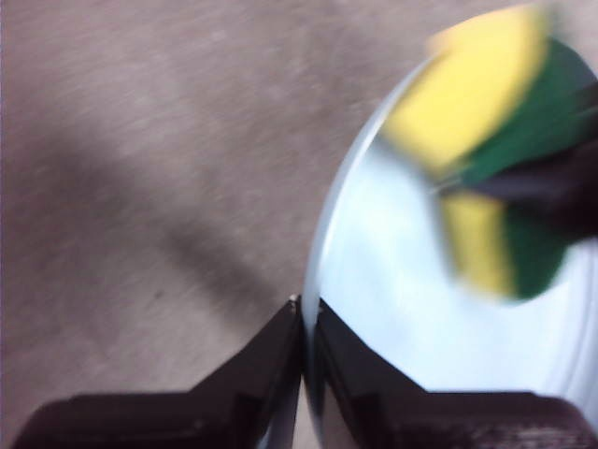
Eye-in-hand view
[request] How far does the camera sit from the cloth located at column 495, row 168? A rough figure will do. Say it as you would aloud.
[reply] sixteen centimetres
[request] How far does the camera sit from point column 393, row 108? A rough figure will do. Say it as you would aloud.
[reply] fifteen centimetres
[request] How far does the camera sit from point column 35, row 333? A rough figure will do. Say it as you would aloud.
[reply] twenty-five centimetres
[request] How far does the camera sit from point column 49, row 225? A rough figure will do. Say it as you would aloud.
[reply] twenty-seven centimetres
[request] How far does the camera sit from point column 393, row 328? A rough figure will do. Say it as you would aloud.
[reply] sixteen centimetres
